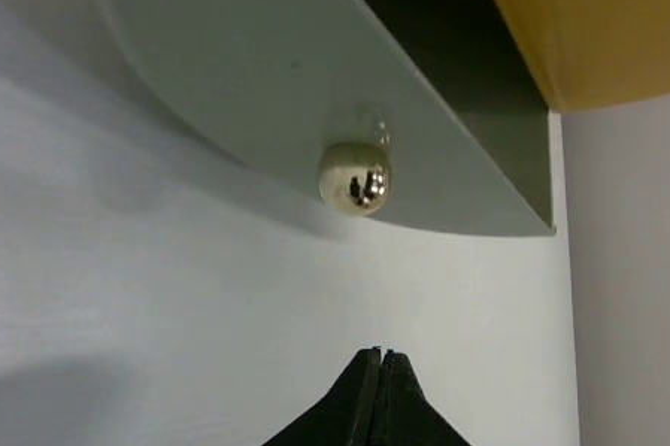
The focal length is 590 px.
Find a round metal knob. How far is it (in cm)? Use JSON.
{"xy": [354, 169], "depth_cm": 16.8}
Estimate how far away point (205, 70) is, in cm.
13.4
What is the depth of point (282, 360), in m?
0.23
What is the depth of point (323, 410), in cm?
10.2
